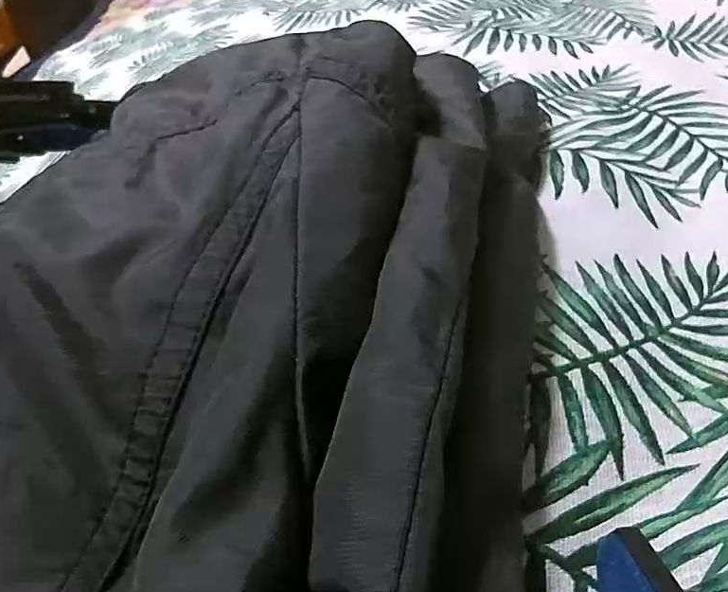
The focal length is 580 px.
Can you estimate how far the surface at (501,591) is from the surface at (720,483)? Reply in plain English.

I'd say 0.057 meters.

Compute the depth of the surface at (718,528) in camera coordinates. Reply in plain English.

Estimated at 0.098 meters.

Report the depth value at the surface at (501,591). Reply in plain English.

It's roughly 0.098 meters from the lens.

